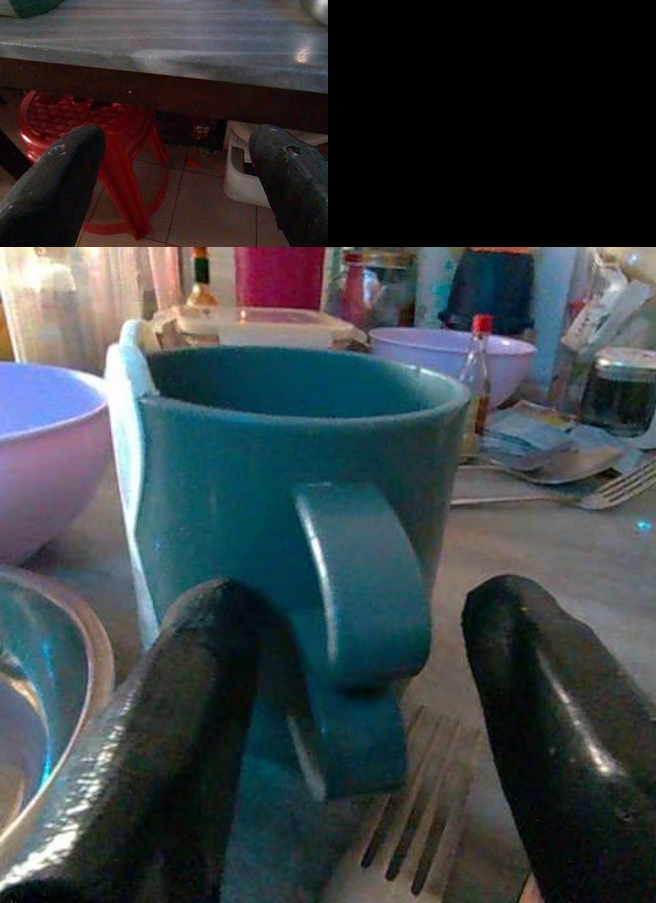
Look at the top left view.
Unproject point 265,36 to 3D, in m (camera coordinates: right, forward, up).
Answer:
(0.087, 0.201, 0.074)

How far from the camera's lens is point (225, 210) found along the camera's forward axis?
82.4cm

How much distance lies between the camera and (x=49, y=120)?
1.676 feet

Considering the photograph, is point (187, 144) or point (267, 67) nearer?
point (267, 67)

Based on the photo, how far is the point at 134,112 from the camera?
0.522m

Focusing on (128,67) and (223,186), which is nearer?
(128,67)

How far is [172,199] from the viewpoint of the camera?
33.97 inches

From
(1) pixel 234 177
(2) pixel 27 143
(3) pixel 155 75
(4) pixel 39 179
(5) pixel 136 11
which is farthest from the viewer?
(1) pixel 234 177

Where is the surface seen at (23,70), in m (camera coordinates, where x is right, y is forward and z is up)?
(-0.155, 0.257, 0.059)

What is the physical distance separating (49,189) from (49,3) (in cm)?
28.4

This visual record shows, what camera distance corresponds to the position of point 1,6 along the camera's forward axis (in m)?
0.260

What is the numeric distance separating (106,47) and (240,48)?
0.116 meters

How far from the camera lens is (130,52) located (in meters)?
0.200

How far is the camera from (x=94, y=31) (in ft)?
0.755

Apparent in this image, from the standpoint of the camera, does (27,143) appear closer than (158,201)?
Yes

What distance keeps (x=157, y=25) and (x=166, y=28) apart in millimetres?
11

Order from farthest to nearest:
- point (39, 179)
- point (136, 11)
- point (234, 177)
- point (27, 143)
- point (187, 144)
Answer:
point (187, 144) > point (234, 177) > point (27, 143) > point (136, 11) > point (39, 179)

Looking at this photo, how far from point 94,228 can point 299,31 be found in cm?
81.7

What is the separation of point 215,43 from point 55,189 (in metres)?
0.177

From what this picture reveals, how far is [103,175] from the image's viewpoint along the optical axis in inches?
21.41

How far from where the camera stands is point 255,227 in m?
0.779

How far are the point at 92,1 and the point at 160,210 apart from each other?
0.730 m

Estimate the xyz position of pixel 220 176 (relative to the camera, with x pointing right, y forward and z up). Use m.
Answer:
(0.218, 0.905, -0.205)
